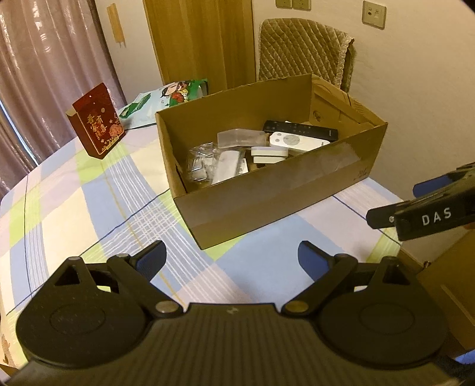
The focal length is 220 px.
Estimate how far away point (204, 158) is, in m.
0.397
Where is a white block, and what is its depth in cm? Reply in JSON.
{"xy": [268, 154], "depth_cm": 35.3}
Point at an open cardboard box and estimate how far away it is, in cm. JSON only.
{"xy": [267, 202], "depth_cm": 28.3}
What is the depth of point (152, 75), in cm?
77.0
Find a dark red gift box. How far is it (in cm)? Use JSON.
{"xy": [96, 120], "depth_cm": 43.2}
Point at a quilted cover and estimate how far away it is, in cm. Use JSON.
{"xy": [306, 50], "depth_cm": 66.8}
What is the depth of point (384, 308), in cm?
4.9
